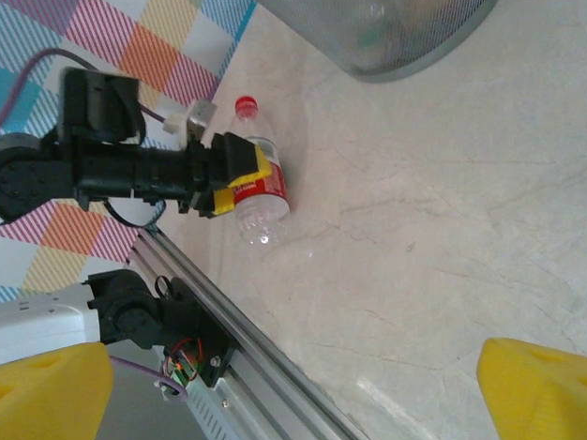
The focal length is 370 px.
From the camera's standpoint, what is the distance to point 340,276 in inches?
15.12

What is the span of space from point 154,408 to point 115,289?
233mm

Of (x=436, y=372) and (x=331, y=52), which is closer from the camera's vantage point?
(x=436, y=372)

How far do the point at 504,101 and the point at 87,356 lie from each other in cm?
35.7

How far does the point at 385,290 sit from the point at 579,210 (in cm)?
16.0

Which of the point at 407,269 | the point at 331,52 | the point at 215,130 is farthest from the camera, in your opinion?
the point at 215,130

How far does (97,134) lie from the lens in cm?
33.2

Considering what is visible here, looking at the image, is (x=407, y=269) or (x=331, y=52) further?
(x=331, y=52)

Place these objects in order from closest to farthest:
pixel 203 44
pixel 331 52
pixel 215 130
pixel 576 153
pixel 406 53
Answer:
1. pixel 576 153
2. pixel 406 53
3. pixel 331 52
4. pixel 215 130
5. pixel 203 44

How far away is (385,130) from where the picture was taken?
400 millimetres

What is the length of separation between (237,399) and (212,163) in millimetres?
275

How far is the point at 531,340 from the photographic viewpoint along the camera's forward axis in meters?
0.26

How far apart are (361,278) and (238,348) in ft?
0.63

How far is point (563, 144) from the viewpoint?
28.0 cm

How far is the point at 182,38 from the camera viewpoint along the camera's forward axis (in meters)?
0.70

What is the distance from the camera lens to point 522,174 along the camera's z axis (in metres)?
0.29

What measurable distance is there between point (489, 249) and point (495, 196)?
0.04m

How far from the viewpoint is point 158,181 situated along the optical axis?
1.231 ft

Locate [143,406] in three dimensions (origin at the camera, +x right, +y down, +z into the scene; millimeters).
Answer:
(-233, 291, 564)

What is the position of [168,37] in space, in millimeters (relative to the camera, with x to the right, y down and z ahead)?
(-234, -343, 682)

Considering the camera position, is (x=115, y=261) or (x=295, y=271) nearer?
(x=295, y=271)

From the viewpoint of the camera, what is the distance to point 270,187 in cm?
43.0

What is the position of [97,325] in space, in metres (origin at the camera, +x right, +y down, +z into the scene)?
(-0.218, 0.117, 0.404)
